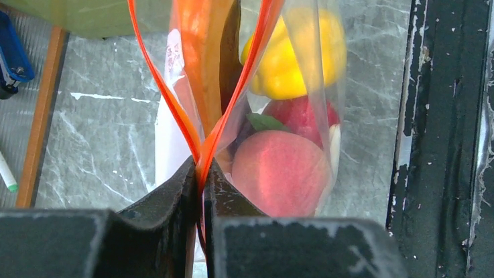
From the wrist camera view, is the yellow pepper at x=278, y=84 on the gripper's left side?
No
How far does the hand have to reach forward to get level with the yellow pepper, in inches? Round it.
4 inches
